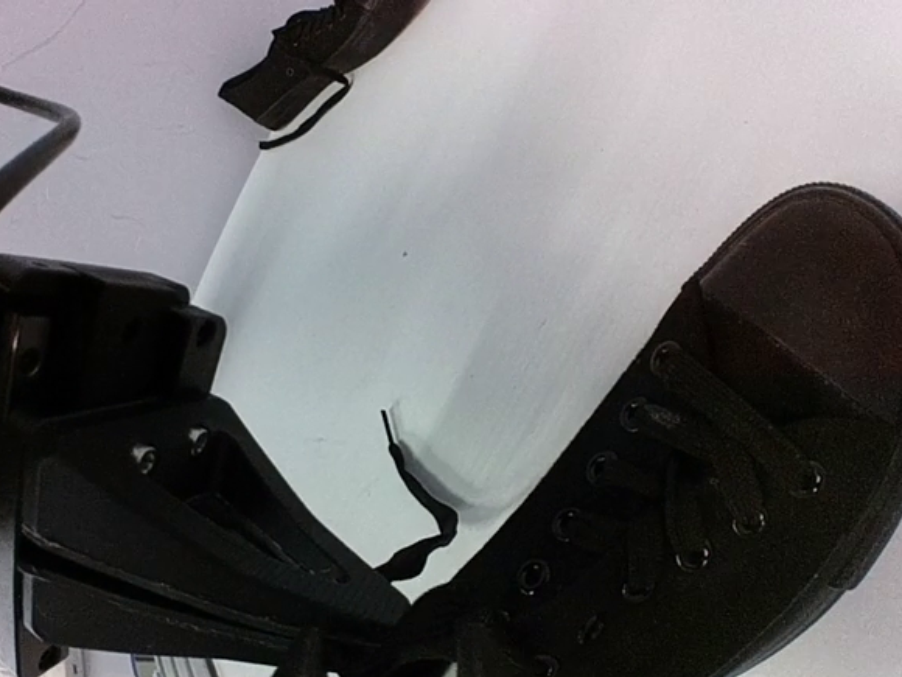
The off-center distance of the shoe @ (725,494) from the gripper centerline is 3 inches right.
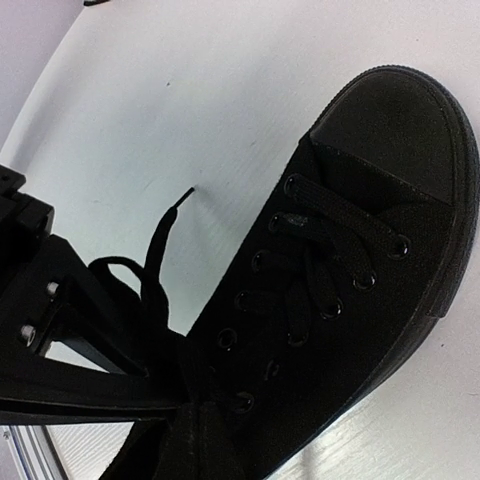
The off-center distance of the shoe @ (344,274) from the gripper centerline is 2 inches right.
